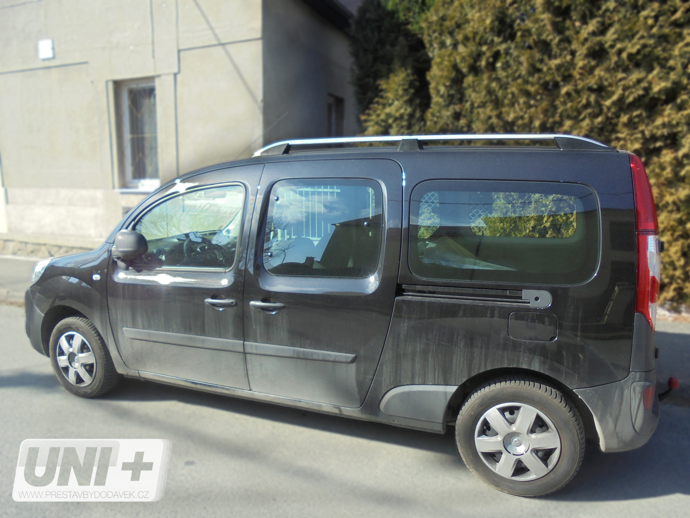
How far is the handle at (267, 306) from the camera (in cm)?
303.7
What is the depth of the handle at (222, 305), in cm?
316.8
